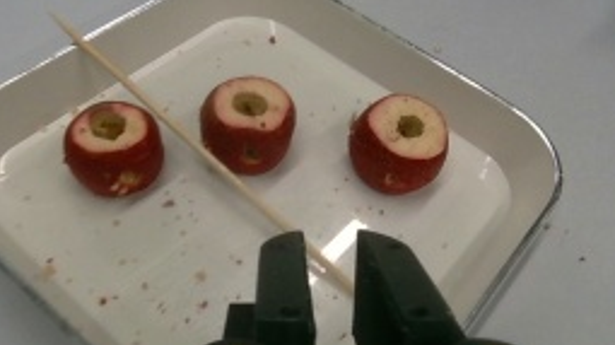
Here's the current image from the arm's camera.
How much jaw opening does the cored fruit @ <114, 136> require?
A. 1.4 centimeters
B. 2.7 centimeters
C. 5.2 centimeters
Answer: B.
Please report the distance between the lens and the cored fruit @ <114, 136>.
A. 15.8 centimeters
B. 48.6 centimeters
C. 9.1 centimeters
D. 27.7 centimeters
Answer: A.
